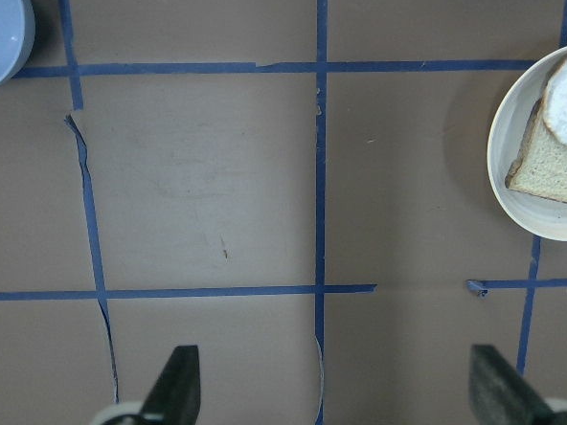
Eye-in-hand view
- You're looking through the wrist camera. How would you move to aim straight at the bread?
- Right 24.4 cm, then up 5.1 cm
- In which lateral direction, left or right, does the plate seen at <553, 219> sit relative to the gripper?
- Right
- Forward distance along the tool axis, fingertips to the bread?
- 29.8 cm
